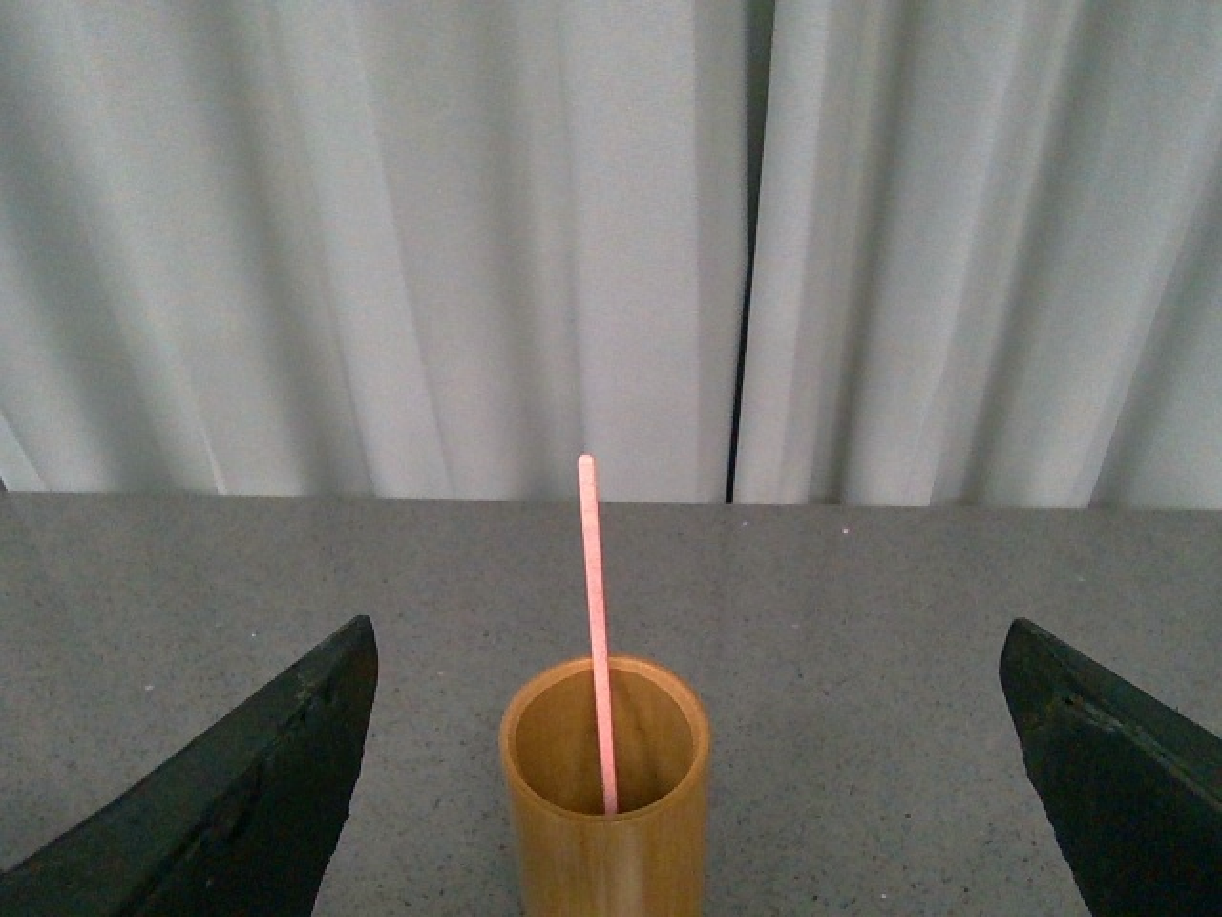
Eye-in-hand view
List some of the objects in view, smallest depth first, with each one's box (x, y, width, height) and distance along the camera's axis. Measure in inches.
brown cup: [500, 655, 210, 262], 10.4 in
pink straw: [579, 455, 40, 361], 11.9 in
white curtain: [0, 0, 1222, 506], 22.9 in

